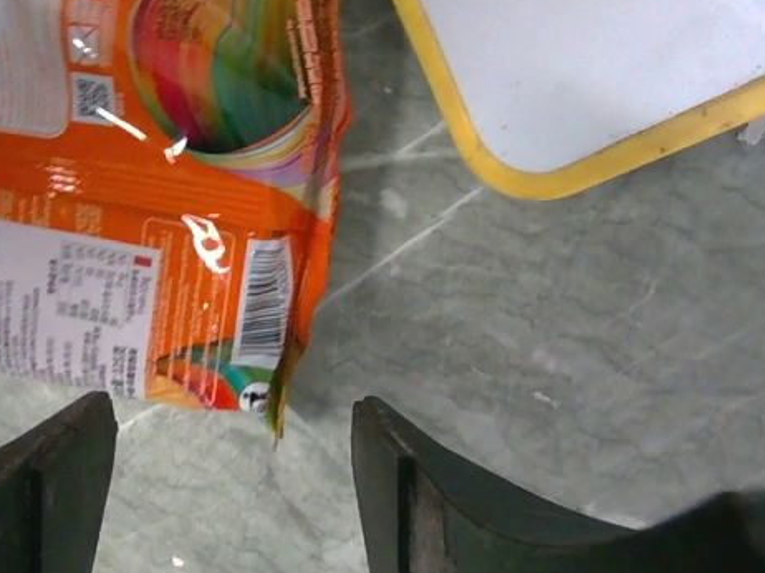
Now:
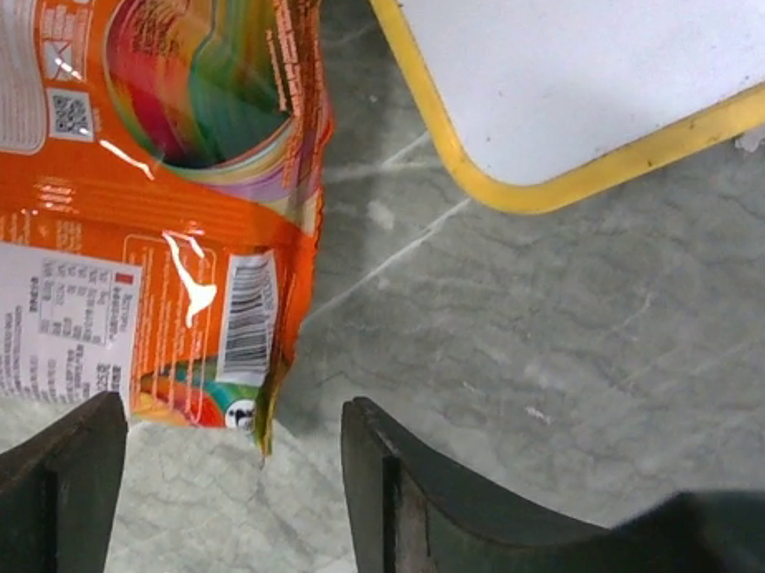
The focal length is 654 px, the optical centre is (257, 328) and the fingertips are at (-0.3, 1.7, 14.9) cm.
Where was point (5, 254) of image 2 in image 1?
[25, 236]
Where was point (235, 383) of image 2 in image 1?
[250, 366]
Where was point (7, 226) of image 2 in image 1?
[27, 208]
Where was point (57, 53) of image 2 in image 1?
[82, 38]
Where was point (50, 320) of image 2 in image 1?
[67, 302]
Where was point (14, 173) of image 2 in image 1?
[34, 156]
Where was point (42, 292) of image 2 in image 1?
[60, 274]
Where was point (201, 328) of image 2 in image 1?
[218, 311]
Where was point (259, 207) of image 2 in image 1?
[277, 192]
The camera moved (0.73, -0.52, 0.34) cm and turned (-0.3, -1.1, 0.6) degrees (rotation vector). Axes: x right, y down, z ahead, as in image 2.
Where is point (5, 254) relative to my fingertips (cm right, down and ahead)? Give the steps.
Match in image 1: (25, 236)
Lens distortion: small
Without the rotation = (25, 236) rotated by (0.3, 1.1, -0.6) degrees = (38, 235)
Shift in x = 38 - 5 = 33 px
Pixels from centre = 38 - 257 = -219 px
Depth = (focal length * move right - pixels from centre * move ahead) / shift = (654 * 0.73 - (-219) * 0.34) / 33 = (477.42 - (-74.46)) / 33 = 551.88 / 33 = 16.7 cm
Right of the camera = (x - centre x) * depth / focal length = (5 - 257) * 16.7 / 654 = -6.4 cm
Down from the camera = (y - centre y) * depth / focal length = (254 - 328) * 16.7 / 654 = -1.9 cm
Offset = (right, down, depth) - fingertips = (-6.4, -1.9, 16.7) - (-0.3, 1.7, 14.9) = (-6.1, -3.6, 1.8) cm
Between the fingers? no
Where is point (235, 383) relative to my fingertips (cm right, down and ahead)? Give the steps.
Match in image 1: (250, 366)
Lens distortion: small
Without the rotation = (250, 366) rotated by (0.3, 1.1, -0.6) degrees = (263, 363)
Shift in x = 263 - 235 = 28 px
Pixels from centre = 263 - 257 = 6 px
Depth = (focal length * move right - pixels from centre * move ahead) / shift = (654 * 0.73 - 6 * 0.34) / 28 = (477.42 - 2.04) / 28 = 475.38 / 28 = 17.0 cm
Right of the camera = (x - centre x) * depth / focal length = (235 - 257) * 17.0 / 654 = -0.6 cm
Down from the camera = (y - centre y) * depth / focal length = (383 - 328) * 17.0 / 654 = 1.4 cm
Offset = (right, down, depth) - fingertips = (-0.6, 1.4, 17.0) - (-0.3, 1.7, 14.9) = (-0.3, -0.3, 2.1) cm
Between the fingers? maybe
